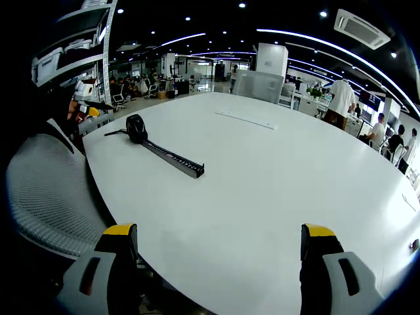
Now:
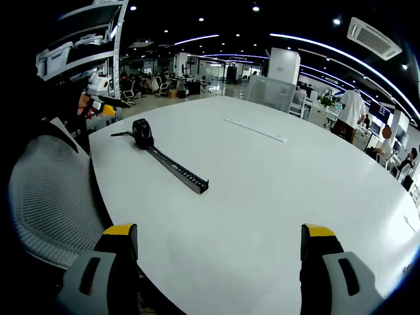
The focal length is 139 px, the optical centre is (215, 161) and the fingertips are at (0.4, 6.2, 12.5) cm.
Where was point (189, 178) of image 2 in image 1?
[185, 164]
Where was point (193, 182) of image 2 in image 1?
[189, 168]
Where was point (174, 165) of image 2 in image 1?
[169, 154]
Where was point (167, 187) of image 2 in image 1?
[163, 176]
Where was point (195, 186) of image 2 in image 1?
[191, 171]
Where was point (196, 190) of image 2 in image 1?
[193, 175]
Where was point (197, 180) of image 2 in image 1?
[193, 165]
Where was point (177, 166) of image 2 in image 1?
[172, 155]
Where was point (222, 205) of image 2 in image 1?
[218, 188]
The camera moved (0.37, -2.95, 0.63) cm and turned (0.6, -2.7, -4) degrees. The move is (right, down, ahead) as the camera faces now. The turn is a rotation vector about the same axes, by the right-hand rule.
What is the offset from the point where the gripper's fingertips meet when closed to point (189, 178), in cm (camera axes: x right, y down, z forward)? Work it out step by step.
Same point in image 1: (185, 164)
Lens distortion: small
Without the rotation = (185, 164) rotated by (-0.6, 2.7, 4) degrees = (192, 164)
Parallax in y = 164 - 178 = -14 px
Pixels from centre = 164 - 161 = 3 px
Depth = (focal length · move down - pixels from centre · move ahead) / parallax = (139 · (-2.95) - 3 · 0.63) / (-14) = (-410.05 - 1.89) / (-14) = -411.94 / (-14) = 29.4 cm
Right of the camera = (x - centre x) · depth / focal length = (189 - 215) · 29.4 / 139 = -5.5 cm
Down from the camera = (y - centre y) · depth / focal length = (178 - 161) · 29.4 / 139 = 3.6 cm
Offset = (right, down, depth) - fingertips = (-5.5, 3.6, 29.4) - (0.4, 6.2, 12.5) = (-5.9, -2.6, 16.9) cm
Between the fingers? no
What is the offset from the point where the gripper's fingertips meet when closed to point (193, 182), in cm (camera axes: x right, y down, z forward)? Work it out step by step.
Same point in image 1: (189, 168)
Lens distortion: small
Without the rotation = (189, 168) rotated by (-0.6, 2.7, 4) degrees = (195, 168)
Parallax in y = 168 - 182 = -14 px
Pixels from centre = 168 - 161 = 7 px
Depth = (focal length · move down - pixels from centre · move ahead) / parallax = (139 · (-2.95) - 7 · 0.63) / (-14) = (-410.05 - 4.41) / (-14) = -414.46 / (-14) = 29.6 cm
Right of the camera = (x - centre x) · depth / focal length = (193 - 215) · 29.6 / 139 = -4.7 cm
Down from the camera = (y - centre y) · depth / focal length = (182 - 161) · 29.6 / 139 = 4.5 cm
Offset = (right, down, depth) - fingertips = (-4.7, 4.5, 29.6) - (0.4, 6.2, 12.5) = (-5.1, -1.7, 17.1) cm
Between the fingers? no
